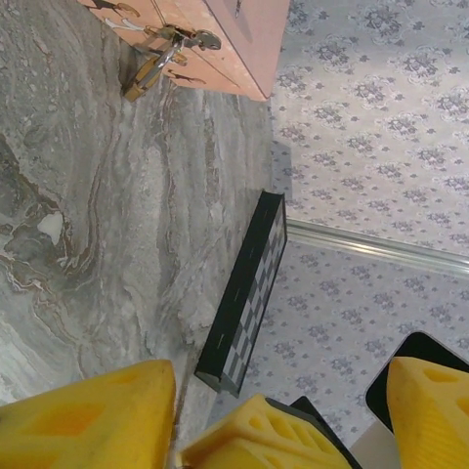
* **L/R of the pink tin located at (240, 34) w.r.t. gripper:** Left.
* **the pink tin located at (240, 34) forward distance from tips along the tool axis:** 21 centimeters.
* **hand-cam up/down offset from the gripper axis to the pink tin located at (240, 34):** Up by 8 centimeters.
